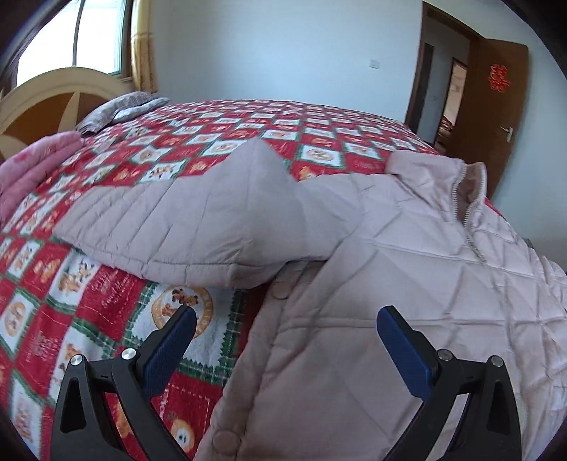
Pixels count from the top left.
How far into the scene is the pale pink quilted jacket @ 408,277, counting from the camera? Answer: About 6.2 inches
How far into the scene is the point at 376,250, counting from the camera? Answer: About 7.0 inches
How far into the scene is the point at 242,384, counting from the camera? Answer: About 3.9 inches
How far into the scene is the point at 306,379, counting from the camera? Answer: About 3.9 inches
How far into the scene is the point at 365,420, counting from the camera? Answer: About 3.1 inches
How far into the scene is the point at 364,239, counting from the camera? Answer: About 7.3 inches
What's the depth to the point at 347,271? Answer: About 6.0 inches
